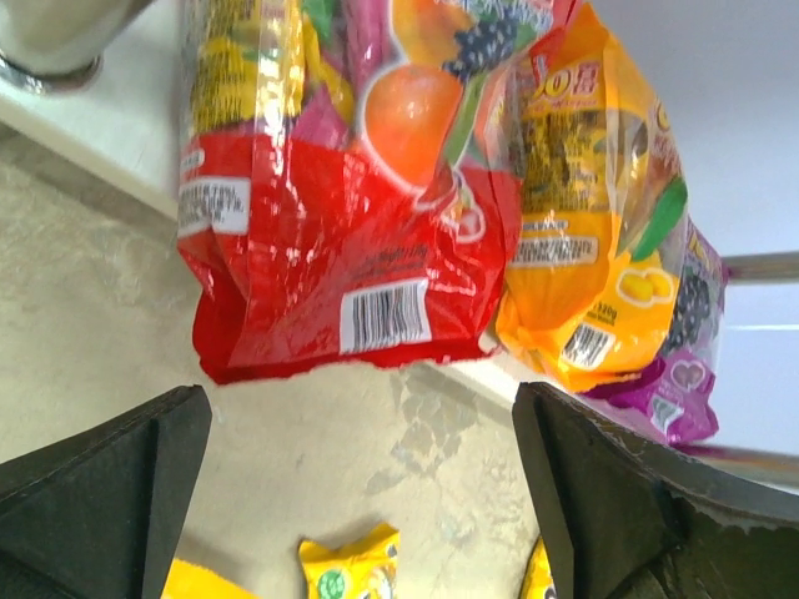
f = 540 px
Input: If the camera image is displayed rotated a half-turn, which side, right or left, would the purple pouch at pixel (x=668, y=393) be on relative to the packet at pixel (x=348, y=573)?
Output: left
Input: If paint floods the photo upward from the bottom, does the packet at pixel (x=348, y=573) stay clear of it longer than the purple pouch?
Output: no
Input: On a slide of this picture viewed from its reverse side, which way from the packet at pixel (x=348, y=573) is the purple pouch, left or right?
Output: left
